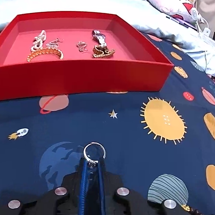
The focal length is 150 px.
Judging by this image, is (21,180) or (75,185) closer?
(75,185)

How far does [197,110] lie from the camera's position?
0.222 meters

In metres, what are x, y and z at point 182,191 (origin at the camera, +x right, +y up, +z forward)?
(0.082, -0.084, 0.128)

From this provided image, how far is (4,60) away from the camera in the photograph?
20.4cm

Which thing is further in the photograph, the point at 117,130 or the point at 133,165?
the point at 117,130

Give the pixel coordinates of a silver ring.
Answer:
(94, 150)

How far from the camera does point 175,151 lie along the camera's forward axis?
15.9 centimetres

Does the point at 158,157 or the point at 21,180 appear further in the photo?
the point at 158,157

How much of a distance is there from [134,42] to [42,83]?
0.655 ft

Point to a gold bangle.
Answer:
(45,51)

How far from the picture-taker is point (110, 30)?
1.178 feet

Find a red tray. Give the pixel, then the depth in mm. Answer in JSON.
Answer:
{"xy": [72, 79], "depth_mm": 164}

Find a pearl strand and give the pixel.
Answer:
(38, 40)

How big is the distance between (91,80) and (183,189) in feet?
0.521

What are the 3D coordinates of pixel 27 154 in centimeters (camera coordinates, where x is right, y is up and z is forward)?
(-7.3, -4.2, 12.1)

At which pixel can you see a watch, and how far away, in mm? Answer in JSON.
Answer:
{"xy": [100, 36], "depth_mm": 294}

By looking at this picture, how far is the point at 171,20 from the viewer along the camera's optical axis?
25.90 inches

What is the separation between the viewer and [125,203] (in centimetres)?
6.7

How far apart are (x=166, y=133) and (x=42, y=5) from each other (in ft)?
1.585

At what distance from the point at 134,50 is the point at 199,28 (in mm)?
532

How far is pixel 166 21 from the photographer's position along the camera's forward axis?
1.844 feet

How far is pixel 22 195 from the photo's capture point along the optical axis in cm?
9.6
